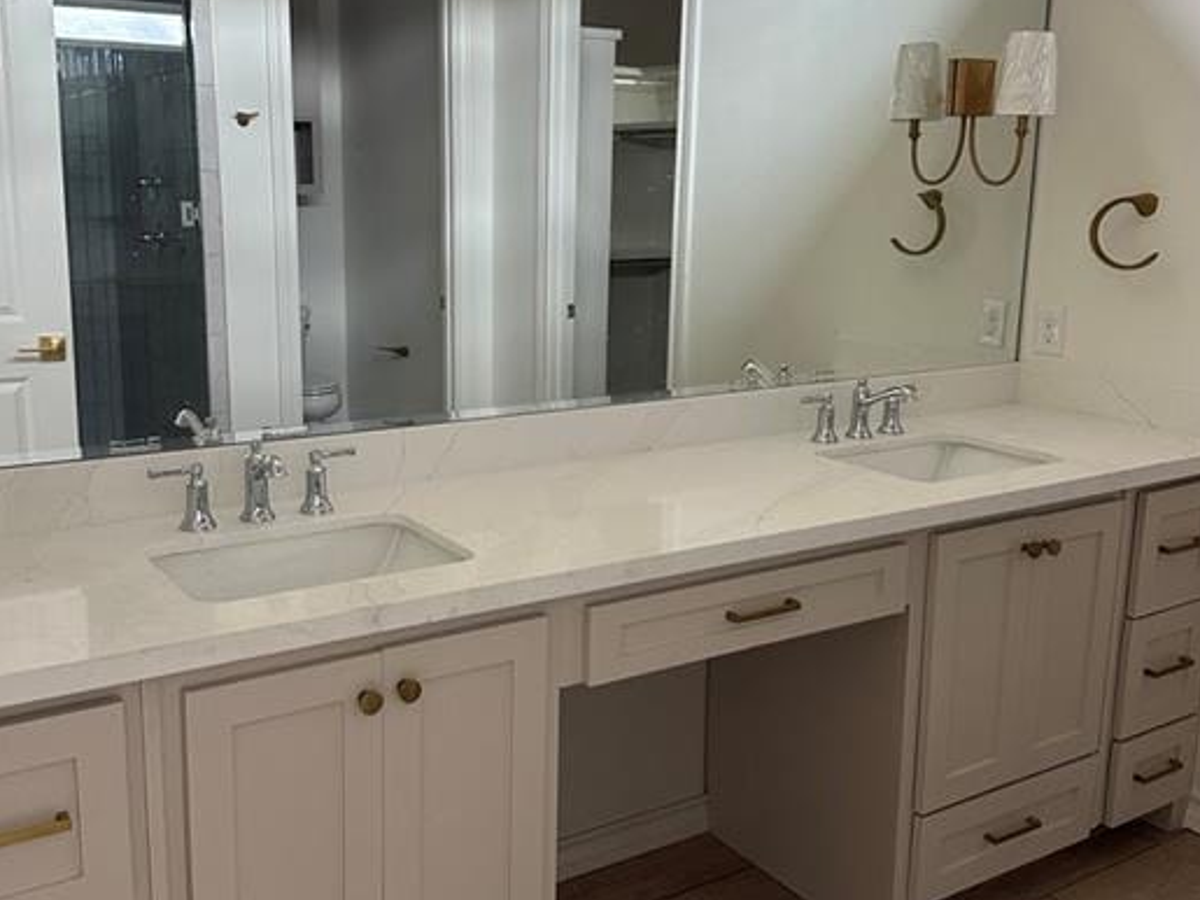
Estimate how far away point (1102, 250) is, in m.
2.809
